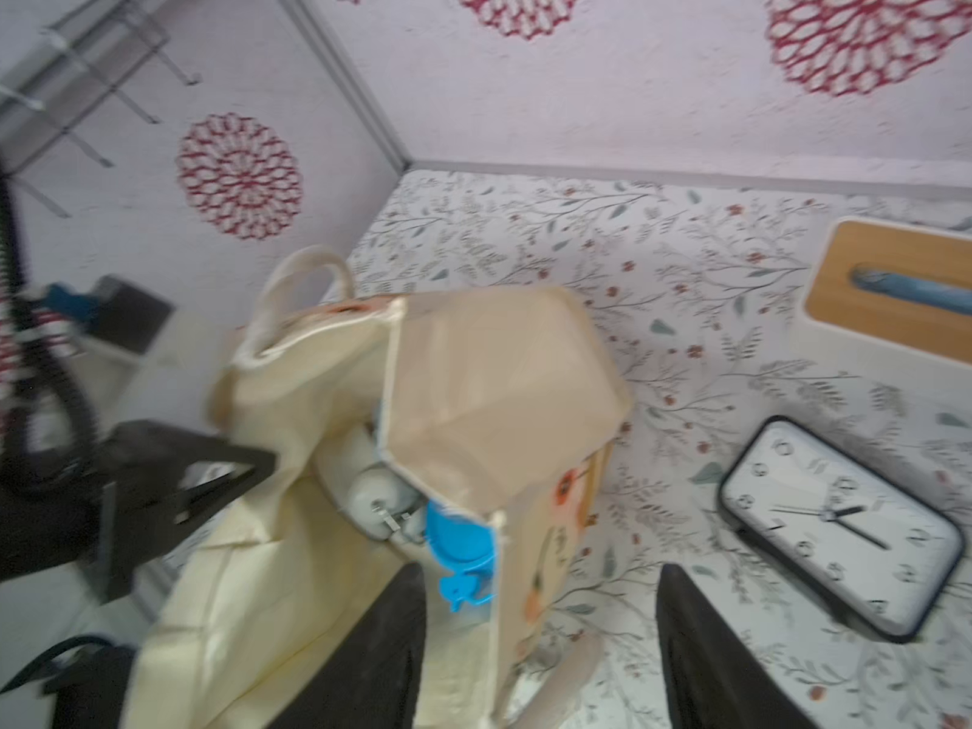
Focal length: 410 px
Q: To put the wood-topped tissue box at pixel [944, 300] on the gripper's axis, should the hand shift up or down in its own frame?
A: Down.
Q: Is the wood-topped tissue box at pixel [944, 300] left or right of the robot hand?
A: Right.
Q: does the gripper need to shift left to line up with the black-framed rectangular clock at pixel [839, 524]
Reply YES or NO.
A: NO.
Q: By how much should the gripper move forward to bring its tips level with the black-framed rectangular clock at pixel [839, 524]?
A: 16.9 cm.
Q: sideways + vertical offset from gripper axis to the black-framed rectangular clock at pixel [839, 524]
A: Right 23.1 cm and down 16.3 cm.
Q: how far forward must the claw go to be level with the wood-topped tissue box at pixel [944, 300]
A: 26.6 cm.
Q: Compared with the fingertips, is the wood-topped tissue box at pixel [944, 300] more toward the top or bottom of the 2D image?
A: Top.
